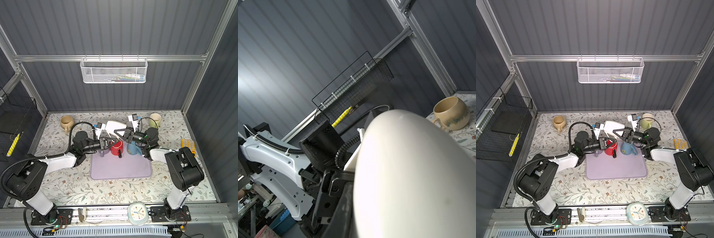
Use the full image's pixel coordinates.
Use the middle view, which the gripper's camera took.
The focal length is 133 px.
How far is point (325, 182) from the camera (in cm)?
16.2
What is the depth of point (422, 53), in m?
0.680
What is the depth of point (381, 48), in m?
0.672
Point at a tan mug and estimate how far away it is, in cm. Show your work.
Location: (451, 113)
Edge pixels: (451, 130), (451, 96)
Span in pixels = 130 - 96 = 34 px
Physical span ~ 11.4 cm
Depth = focal length * physical span / span in pixels = 133 * 11.4 / 34 = 44.6 cm
